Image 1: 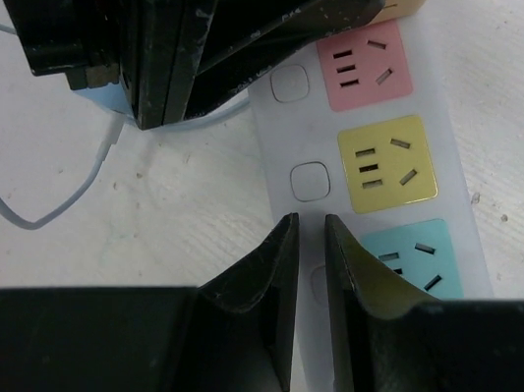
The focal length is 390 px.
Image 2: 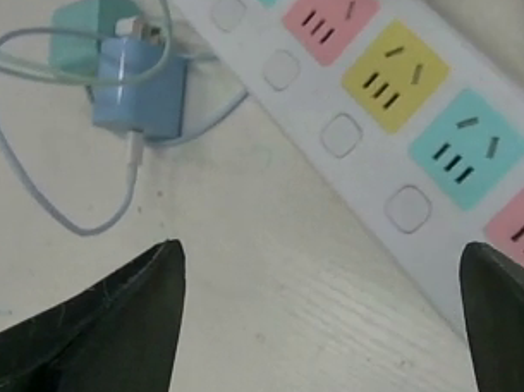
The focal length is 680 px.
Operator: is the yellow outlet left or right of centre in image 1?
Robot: right
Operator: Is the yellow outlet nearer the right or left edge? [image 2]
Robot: right
